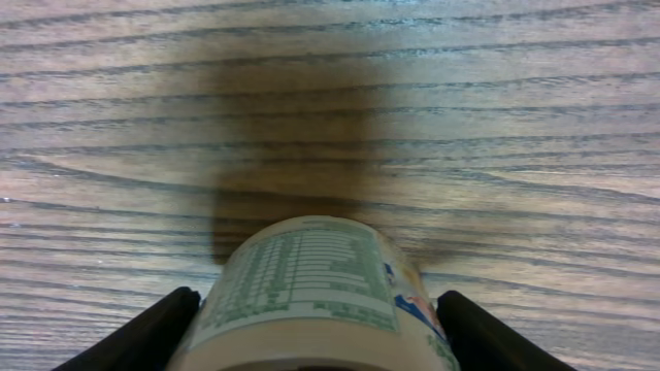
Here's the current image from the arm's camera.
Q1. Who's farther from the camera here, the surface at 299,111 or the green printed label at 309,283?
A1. surface at 299,111

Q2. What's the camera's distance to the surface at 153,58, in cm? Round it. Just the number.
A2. 9

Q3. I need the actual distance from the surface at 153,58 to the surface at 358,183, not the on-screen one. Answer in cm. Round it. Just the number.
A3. 7

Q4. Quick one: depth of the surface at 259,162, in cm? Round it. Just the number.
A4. 10

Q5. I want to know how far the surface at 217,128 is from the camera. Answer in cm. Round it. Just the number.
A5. 10

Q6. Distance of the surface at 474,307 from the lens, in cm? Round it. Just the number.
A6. 8

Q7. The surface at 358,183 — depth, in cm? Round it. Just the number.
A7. 10

